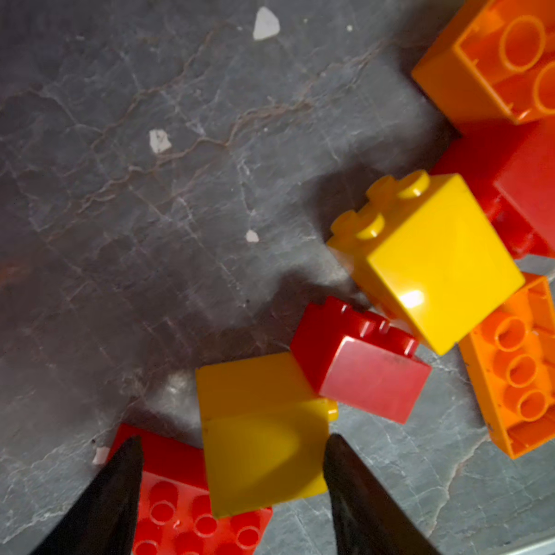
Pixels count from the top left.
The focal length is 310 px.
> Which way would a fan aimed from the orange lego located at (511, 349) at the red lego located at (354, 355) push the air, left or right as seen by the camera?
left
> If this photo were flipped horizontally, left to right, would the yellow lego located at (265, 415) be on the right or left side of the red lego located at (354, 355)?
right
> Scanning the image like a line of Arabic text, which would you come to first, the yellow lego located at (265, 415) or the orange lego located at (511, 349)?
the orange lego
